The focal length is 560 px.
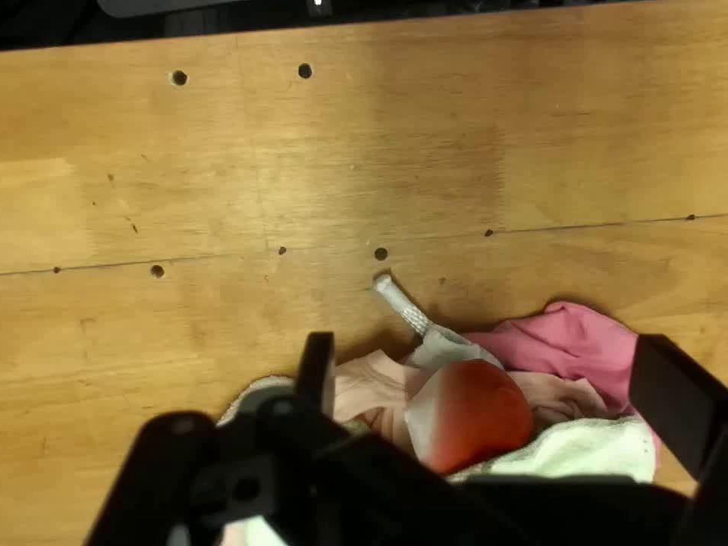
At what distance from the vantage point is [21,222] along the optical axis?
15.45 inches

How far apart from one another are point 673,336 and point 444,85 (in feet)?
0.845

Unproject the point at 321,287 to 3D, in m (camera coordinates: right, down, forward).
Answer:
(-0.031, 0.011, 0.407)

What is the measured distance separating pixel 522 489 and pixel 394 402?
0.956 ft

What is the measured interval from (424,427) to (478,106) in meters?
0.211

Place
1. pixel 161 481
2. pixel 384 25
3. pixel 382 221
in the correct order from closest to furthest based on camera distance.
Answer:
pixel 161 481 < pixel 384 25 < pixel 382 221

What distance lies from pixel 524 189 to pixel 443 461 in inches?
7.51

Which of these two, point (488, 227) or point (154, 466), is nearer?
point (154, 466)

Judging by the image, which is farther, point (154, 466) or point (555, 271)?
point (555, 271)

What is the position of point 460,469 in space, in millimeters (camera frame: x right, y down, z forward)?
(56, 114, 322)

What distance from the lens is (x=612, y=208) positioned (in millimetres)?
388

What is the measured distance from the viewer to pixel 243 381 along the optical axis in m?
0.430

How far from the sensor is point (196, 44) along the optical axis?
0.356 meters

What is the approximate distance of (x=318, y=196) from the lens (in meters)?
0.386

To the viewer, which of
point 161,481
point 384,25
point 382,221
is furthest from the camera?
point 382,221

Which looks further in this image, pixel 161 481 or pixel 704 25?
pixel 704 25

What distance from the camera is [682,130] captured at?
373mm

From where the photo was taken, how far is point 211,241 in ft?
1.300

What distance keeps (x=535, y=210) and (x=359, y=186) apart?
0.124m

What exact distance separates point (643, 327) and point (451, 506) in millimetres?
392

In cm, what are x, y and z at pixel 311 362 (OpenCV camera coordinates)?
(-1.3, 2.2, 13.7)

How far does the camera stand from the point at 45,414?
1.447 ft

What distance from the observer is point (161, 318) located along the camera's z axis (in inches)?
16.32
